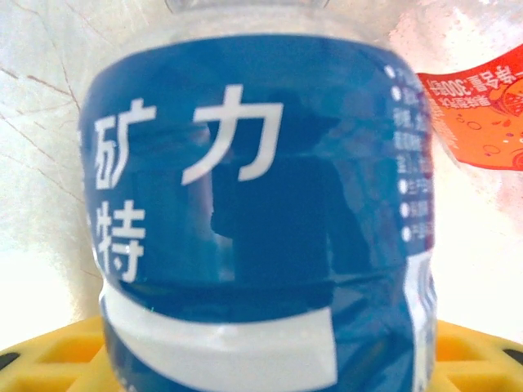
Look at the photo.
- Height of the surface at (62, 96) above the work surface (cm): 0.0
